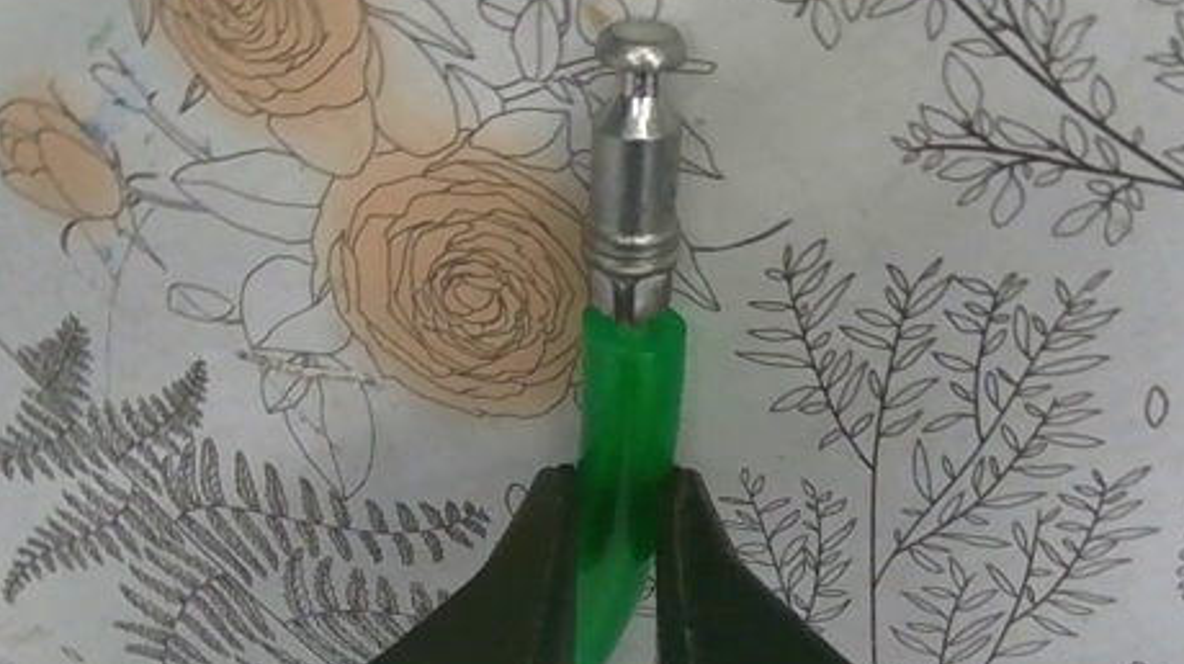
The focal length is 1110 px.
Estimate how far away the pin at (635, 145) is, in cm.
12.8
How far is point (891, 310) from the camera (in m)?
0.130
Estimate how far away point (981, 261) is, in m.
0.124
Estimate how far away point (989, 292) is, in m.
0.126
